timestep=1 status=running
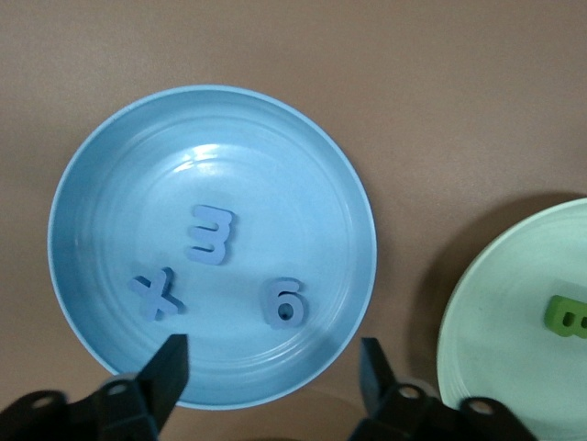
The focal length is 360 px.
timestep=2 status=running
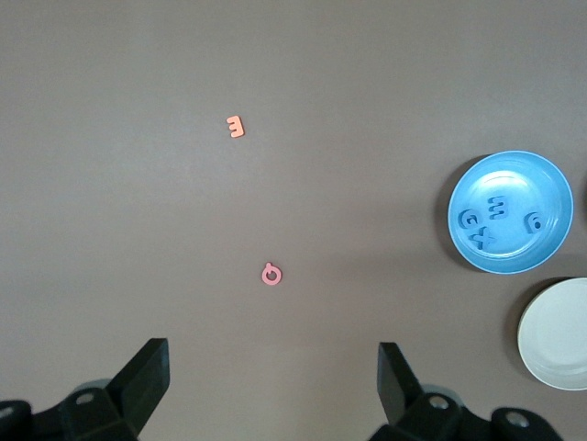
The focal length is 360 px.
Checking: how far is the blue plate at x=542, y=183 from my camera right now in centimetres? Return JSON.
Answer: {"result_cm": 57.4}
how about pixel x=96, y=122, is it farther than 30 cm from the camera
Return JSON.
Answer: {"result": true}
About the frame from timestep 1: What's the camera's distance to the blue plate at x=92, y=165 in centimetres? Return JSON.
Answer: {"result_cm": 20.7}
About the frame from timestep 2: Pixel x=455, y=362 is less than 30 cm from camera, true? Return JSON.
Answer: {"result": false}
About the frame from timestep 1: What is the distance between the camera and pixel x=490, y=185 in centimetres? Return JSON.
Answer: {"result_cm": 23.5}
